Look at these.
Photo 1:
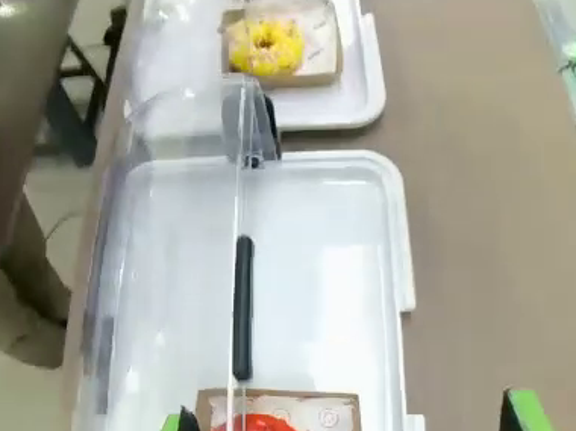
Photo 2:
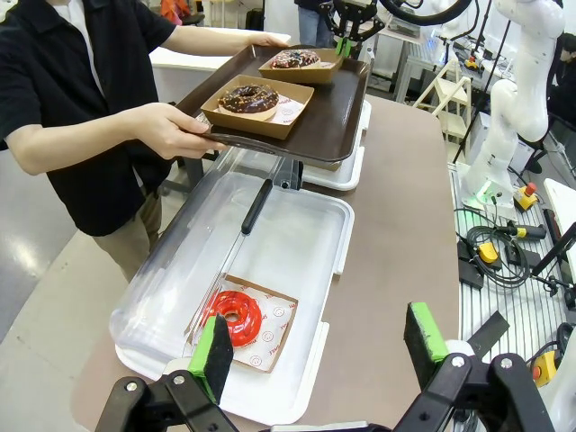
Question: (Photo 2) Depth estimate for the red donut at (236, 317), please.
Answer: Approximately 484 millimeters.

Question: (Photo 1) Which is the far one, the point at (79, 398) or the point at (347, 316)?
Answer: The point at (347, 316).

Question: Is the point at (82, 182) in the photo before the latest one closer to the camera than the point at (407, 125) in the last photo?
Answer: No.

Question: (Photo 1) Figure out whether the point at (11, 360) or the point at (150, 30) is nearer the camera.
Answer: The point at (150, 30).

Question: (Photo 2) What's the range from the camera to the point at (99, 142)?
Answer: Approximately 431 millimeters.

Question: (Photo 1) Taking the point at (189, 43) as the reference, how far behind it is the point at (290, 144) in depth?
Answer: Approximately 137 millimeters.

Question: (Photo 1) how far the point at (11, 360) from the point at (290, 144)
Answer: Approximately 1239 millimeters.

